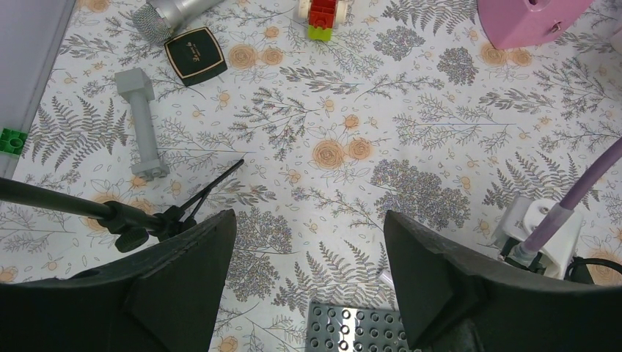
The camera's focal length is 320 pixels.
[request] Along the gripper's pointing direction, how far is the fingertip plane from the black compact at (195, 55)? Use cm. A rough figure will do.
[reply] 30 centimetres.
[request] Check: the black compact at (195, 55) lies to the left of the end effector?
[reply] Yes.
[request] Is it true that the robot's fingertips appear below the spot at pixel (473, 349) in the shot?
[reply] No.
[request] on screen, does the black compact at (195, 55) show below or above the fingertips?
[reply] Above.
